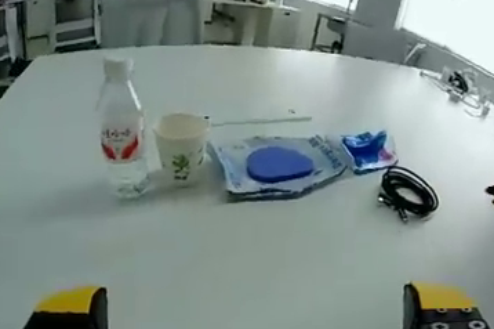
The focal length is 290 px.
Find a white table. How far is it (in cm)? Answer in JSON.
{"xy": [218, 289], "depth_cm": 27.3}
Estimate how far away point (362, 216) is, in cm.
39.3
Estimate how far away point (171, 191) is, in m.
0.378
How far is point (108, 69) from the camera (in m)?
0.263
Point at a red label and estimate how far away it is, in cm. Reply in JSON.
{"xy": [122, 134], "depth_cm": 29.7}
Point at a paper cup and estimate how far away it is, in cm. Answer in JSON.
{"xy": [180, 147], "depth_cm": 34.4}
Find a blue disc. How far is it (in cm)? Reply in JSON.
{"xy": [280, 165], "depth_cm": 44.4}
